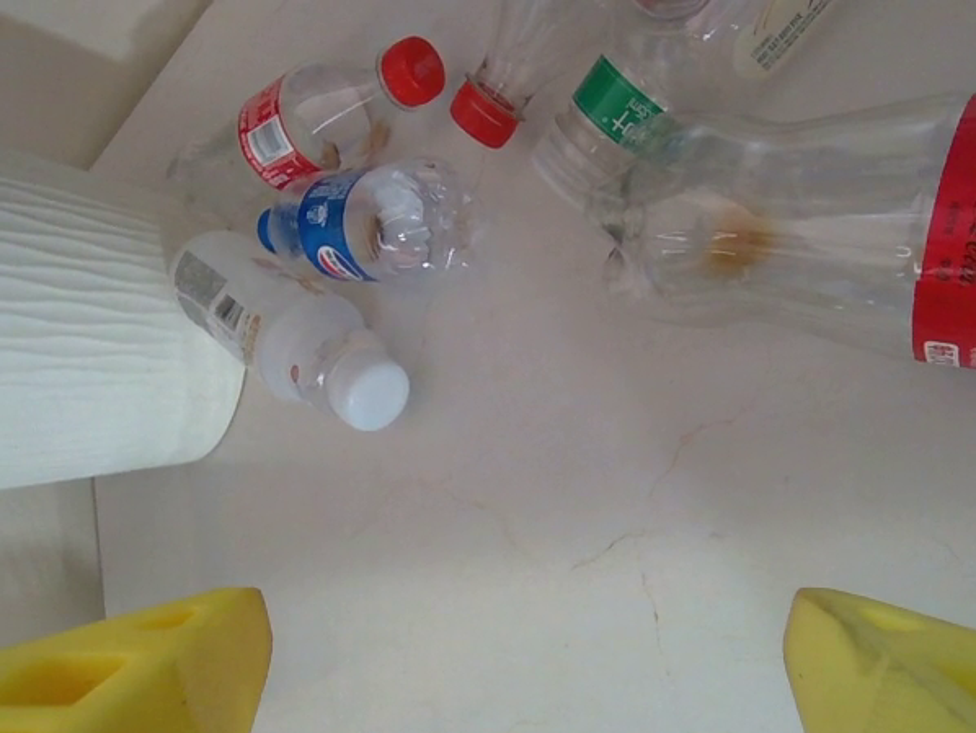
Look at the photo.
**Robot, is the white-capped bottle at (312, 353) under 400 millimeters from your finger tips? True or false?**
true

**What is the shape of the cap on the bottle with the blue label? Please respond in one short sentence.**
The cap is cylindrical.

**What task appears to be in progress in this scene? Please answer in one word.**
Sorting

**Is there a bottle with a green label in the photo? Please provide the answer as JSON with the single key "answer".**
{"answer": "yes"}

